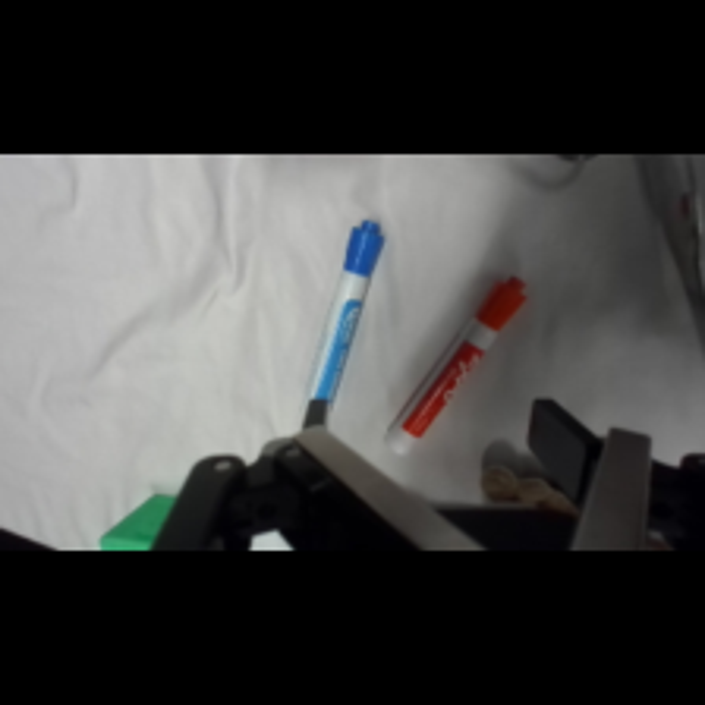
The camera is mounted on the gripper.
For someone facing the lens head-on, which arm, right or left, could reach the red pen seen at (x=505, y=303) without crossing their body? left
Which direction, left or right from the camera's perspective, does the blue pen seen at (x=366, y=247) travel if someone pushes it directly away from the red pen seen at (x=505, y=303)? left
